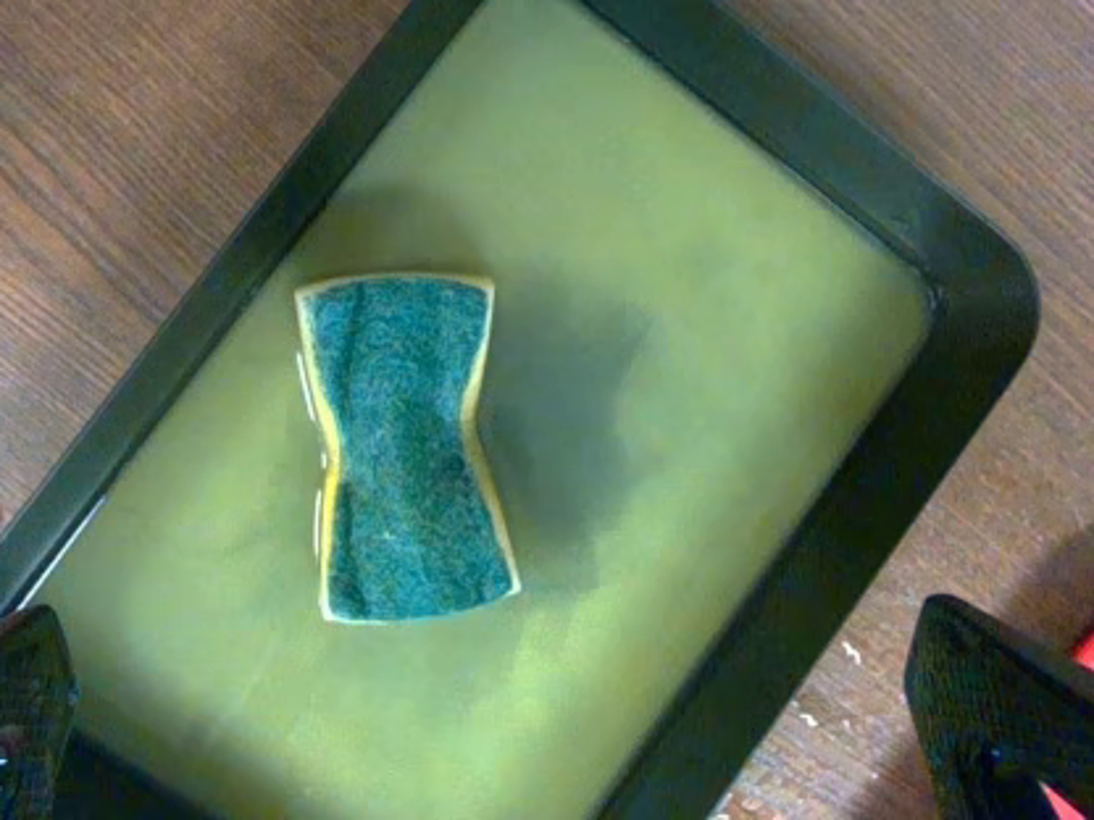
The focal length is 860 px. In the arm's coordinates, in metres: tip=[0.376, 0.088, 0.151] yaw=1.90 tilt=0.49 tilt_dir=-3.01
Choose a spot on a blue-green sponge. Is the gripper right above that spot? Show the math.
Blue-green sponge: at (408, 450)
Where the gripper would land: (440, 490)
Error right in the picture: about -0.008 m
Error up in the picture: about 0.010 m
Picture right, in the arm's axes = (cos(yaw), sin(yaw)) = (cos(1.90), sin(1.90)) = (-0.323, 0.946)
Picture up, in the arm's axes = (-sin(yaw), cos(yaw)) = (-0.946, -0.323)
Move = error right * picture right + error up * picture up = -0.008 * (-0.323, 0.946) + 0.010 * (-0.946, -0.323) = (-0.007, -0.011) m
Goal = tip + move = (0.376, 0.088) + (-0.007, -0.011) = (0.369, 0.077) m
Distance to move = sqrt((-0.007)^2 + (-0.011)^2) = 0.013 m
Lined up (within 0.02 m)? 0.013 < 0.02, so yes
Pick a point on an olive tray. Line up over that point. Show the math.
Olive tray: at (706, 348)
Where the gripper would land: (440, 490)
Error right in the picture: about 0.082 m
Error up in the picture: about 0.039 m
Picture right, in the arm's axes = (cos(yaw), sin(yaw)) = (cos(1.90), sin(1.90)) = (-0.323, 0.946)
Picture up, in the arm's axes = (-sin(yaw), cos(yaw)) = (-0.946, -0.323)
Move = error right * picture right + error up * picture up = 0.082 * (-0.323, 0.946) + 0.039 * (-0.946, -0.323) = (-0.063, 0.065) m
Goal = tip + move = (0.376, 0.088) + (-0.063, 0.065) = (0.313, 0.153) m
Distance to move = sqrt((-0.063)^2 + 0.065^2) = 0.091 m
Lined up to begin with (within 0.02 m)? 0.091 >= 0.02, so no
